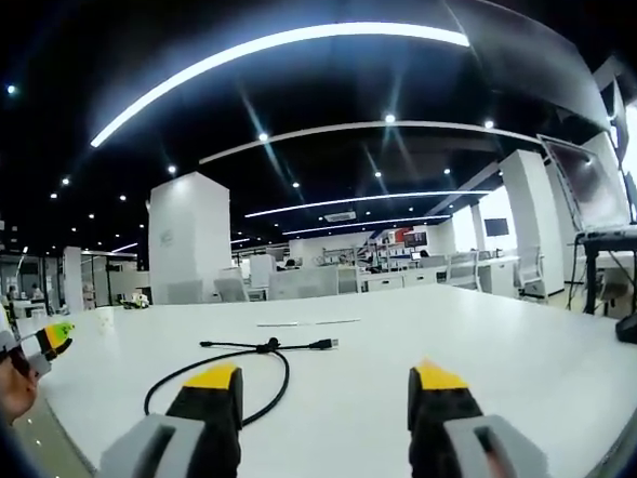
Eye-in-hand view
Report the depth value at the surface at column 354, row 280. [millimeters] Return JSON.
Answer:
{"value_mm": 2367}
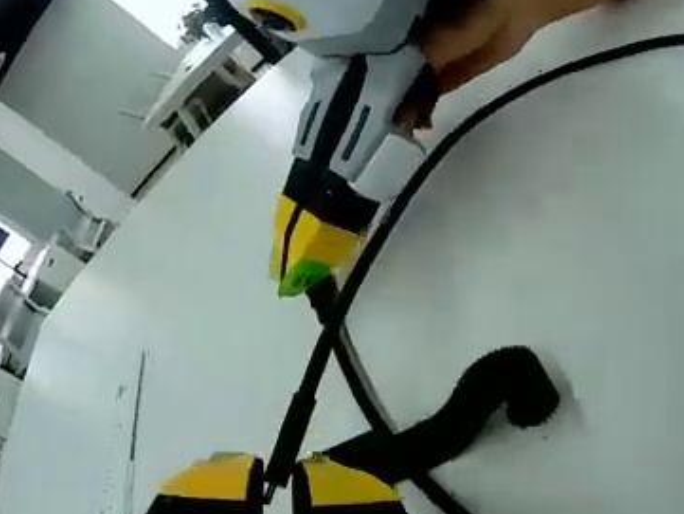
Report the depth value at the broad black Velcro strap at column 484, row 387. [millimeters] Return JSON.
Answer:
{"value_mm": 113}
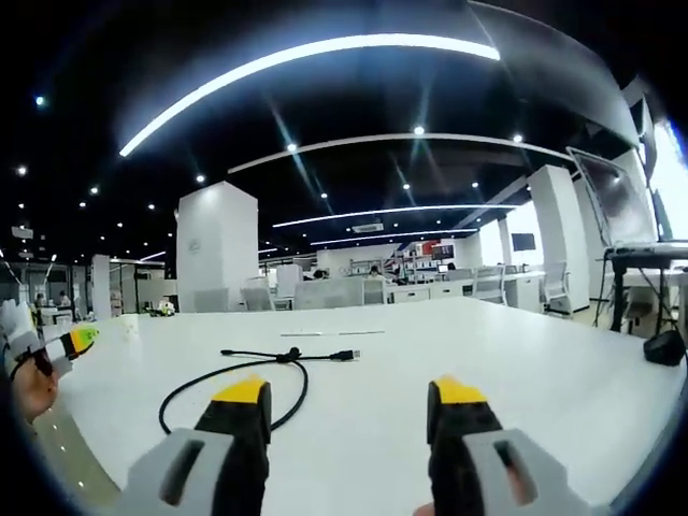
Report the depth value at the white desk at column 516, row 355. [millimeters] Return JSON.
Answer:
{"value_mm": 259}
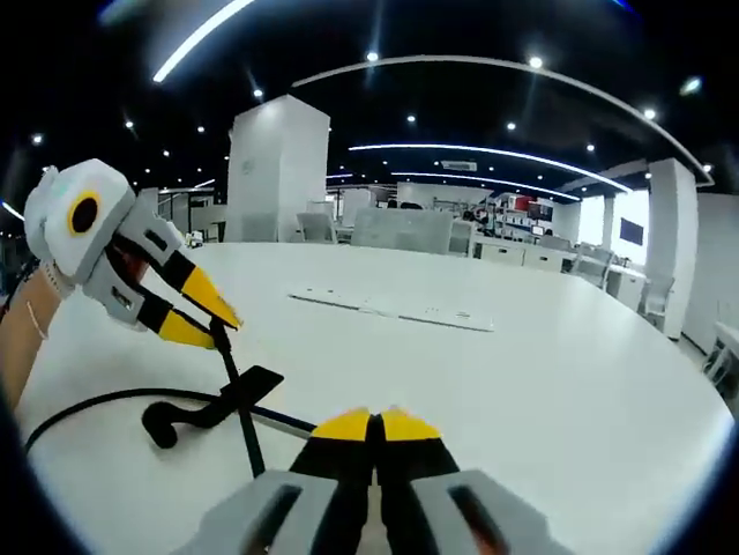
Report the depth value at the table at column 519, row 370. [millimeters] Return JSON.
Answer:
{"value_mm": 185}
